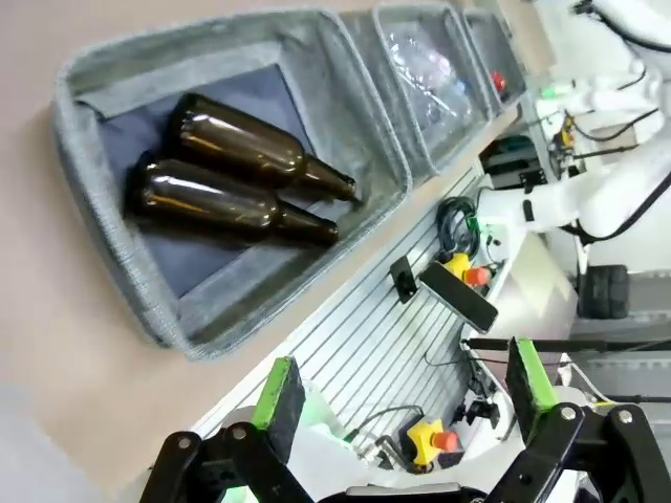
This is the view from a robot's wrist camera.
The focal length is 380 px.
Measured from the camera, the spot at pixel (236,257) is 13.0 inches away.
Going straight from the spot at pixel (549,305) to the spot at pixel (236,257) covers 40.7 inches.
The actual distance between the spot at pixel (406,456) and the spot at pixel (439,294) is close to 13.3 inches.
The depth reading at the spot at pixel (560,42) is 84.3 inches.
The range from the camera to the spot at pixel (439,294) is 25.7 inches.
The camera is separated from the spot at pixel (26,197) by 8.5 inches.
